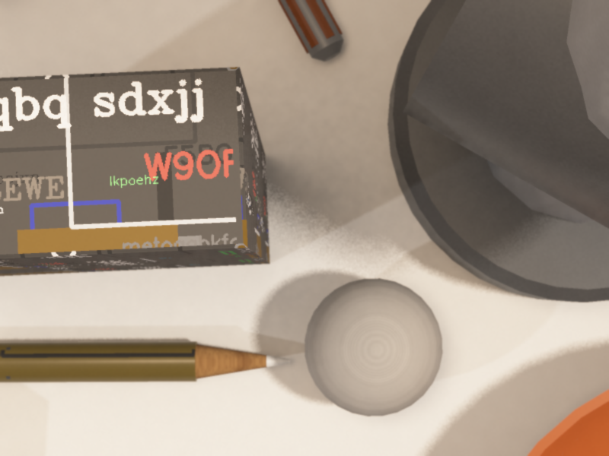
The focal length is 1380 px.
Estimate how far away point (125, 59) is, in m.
0.46
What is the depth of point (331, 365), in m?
0.41
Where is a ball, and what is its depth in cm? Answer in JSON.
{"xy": [373, 346], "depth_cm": 40.8}
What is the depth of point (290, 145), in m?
0.45
